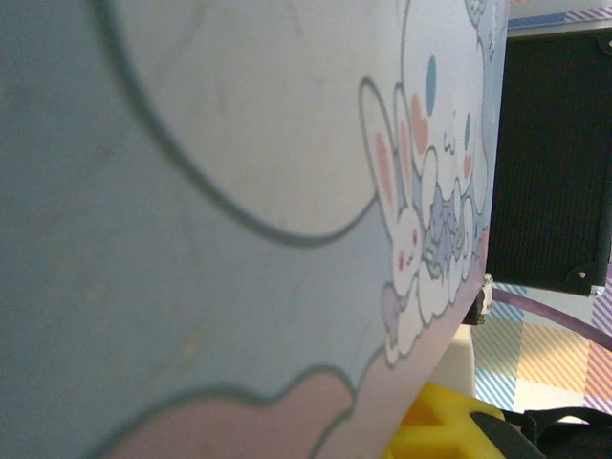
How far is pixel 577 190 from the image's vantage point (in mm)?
409

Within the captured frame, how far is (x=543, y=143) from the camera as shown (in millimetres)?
425

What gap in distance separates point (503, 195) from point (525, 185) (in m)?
0.025

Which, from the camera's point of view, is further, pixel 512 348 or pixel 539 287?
pixel 512 348

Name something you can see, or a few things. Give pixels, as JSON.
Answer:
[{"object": "printed rabbit", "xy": [406, 220]}]

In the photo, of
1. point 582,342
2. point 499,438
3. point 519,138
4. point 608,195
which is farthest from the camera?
point 582,342

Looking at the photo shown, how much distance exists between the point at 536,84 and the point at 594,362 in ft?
1.359

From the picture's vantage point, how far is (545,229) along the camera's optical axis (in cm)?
42.1

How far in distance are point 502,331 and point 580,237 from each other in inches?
9.92

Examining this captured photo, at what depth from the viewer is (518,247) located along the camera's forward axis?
0.433 m

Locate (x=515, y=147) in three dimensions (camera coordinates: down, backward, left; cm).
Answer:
(-9.8, -43.8, -25.3)

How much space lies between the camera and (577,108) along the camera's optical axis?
41.3 centimetres

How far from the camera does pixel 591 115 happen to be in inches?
16.01

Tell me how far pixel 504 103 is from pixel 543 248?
0.176 m

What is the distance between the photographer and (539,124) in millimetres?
427

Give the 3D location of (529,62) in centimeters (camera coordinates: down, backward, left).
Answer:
(-19.7, -43.6, -26.8)

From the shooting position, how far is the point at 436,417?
63 mm

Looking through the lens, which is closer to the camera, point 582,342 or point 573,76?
point 573,76
